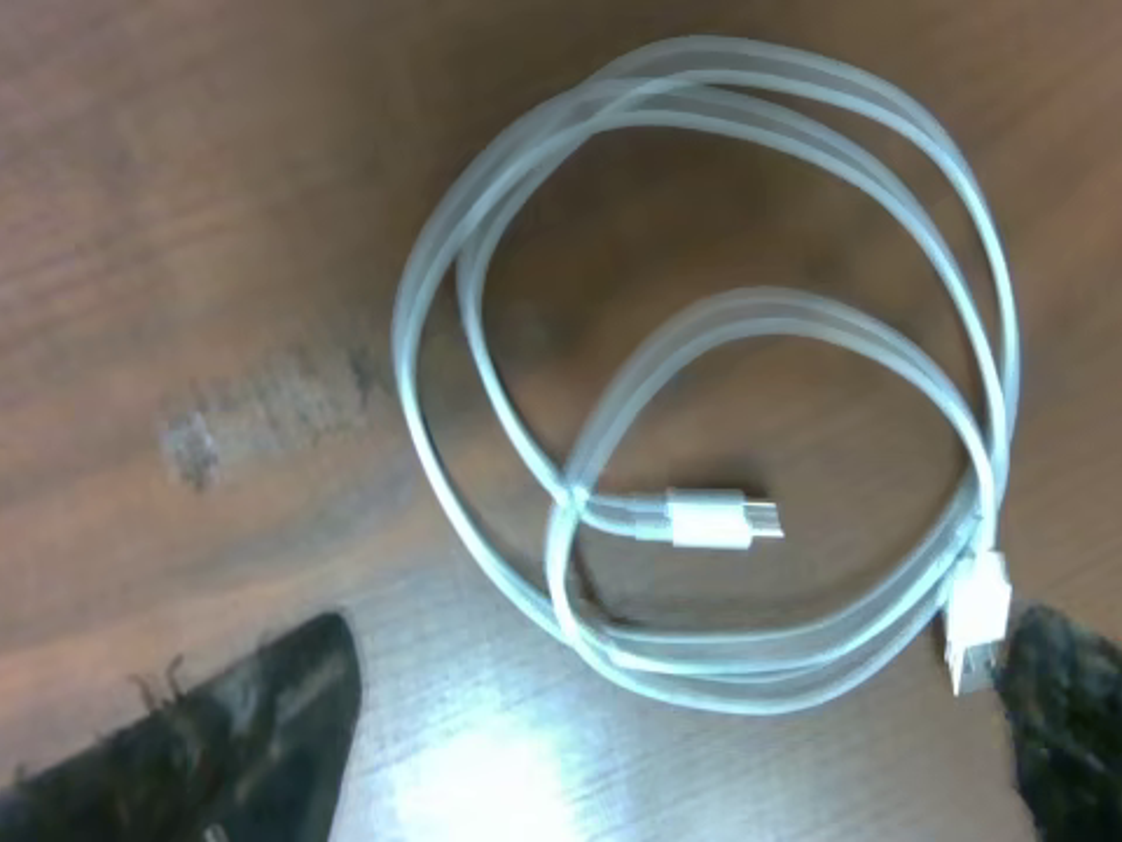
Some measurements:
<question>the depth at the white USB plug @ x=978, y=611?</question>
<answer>~17.6 cm</answer>
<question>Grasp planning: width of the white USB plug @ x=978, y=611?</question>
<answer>~1.5 cm</answer>
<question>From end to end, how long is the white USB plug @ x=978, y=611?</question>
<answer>~3.2 cm</answer>
